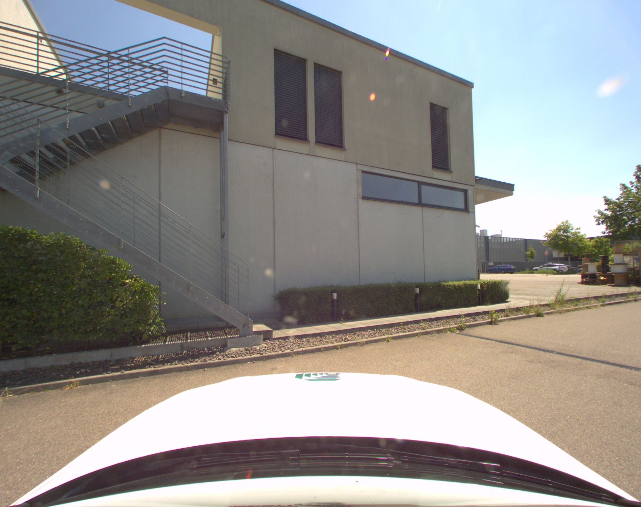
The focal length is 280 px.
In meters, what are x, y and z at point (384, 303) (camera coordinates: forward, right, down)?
(8.04, 1.84, 1.43)

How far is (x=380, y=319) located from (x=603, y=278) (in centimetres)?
2084

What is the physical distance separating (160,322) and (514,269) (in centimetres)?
5142

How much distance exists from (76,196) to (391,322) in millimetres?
7660

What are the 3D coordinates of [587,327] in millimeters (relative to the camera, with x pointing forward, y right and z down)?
(6767, 6417, 1768)

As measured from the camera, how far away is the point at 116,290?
4.39 meters

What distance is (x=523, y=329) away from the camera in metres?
6.74

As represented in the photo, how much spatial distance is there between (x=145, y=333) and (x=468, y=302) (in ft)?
31.5

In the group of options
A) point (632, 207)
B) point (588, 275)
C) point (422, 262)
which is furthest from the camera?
point (632, 207)

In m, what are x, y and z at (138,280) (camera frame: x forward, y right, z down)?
(4.73, -3.16, 0.46)

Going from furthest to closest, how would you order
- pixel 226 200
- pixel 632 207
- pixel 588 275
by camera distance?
pixel 632 207
pixel 588 275
pixel 226 200

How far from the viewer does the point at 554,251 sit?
121 ft

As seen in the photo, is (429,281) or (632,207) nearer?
(429,281)

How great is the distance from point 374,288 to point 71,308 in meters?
6.54

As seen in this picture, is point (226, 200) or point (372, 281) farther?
point (372, 281)

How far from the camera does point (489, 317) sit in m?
7.90

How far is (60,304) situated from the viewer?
13.2 ft

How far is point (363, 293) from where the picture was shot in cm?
774

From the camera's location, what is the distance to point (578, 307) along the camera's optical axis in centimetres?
979

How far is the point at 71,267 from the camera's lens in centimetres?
413

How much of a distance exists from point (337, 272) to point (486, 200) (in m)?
10.2

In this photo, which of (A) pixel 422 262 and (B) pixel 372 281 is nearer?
(B) pixel 372 281

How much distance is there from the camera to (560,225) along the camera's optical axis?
37.2 metres
